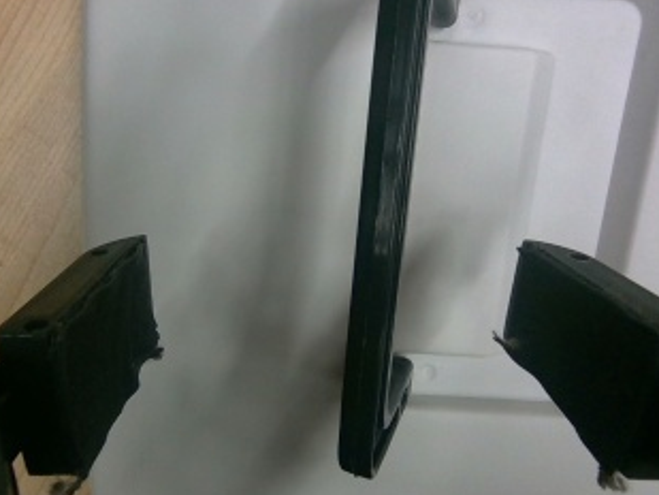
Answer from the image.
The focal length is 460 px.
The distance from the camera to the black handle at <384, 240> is 0.087 metres.
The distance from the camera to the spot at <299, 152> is 0.143 metres.
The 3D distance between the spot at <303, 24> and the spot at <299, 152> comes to 0.037 metres.
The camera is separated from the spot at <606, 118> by 0.147 metres.
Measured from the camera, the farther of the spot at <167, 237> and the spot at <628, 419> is the spot at <167, 237>.
